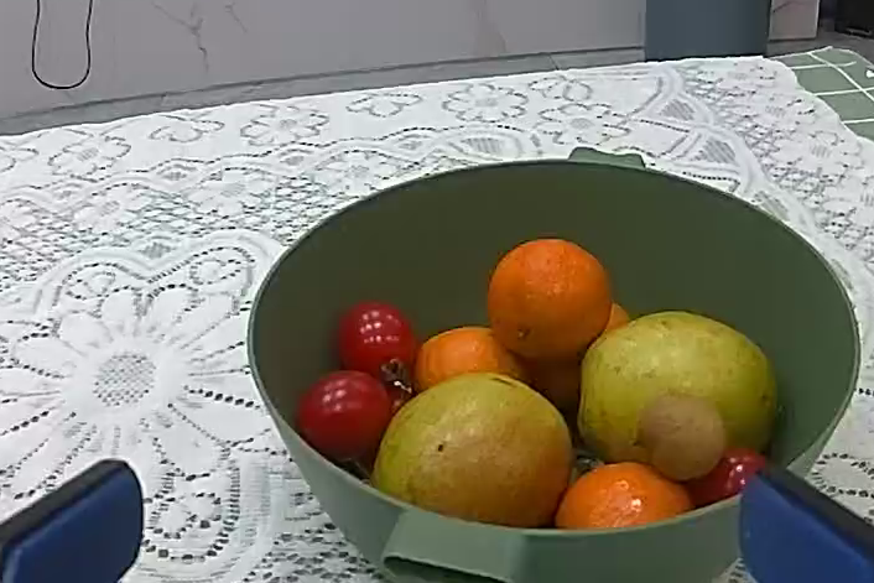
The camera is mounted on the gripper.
### in the image, relative to the cherry tomato located at (344, 410), is the big orange located at (551, 292) left or right? Return JSON.
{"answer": "right"}

### Compared to the cherry tomato located at (344, 410), is the green bowl located at (675, 241) down or up on screen? Return JSON.
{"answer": "up"}

### Which way across the photo must the cherry tomato located at (344, 410) be dragged so that it reaches the green bowl located at (675, 241)? Answer right or left. Return JSON.
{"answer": "right"}

### Considering the gripper fingers open to 10 cm, is the big orange located at (551, 292) narrow enough to fit between them? Return JSON.
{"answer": true}

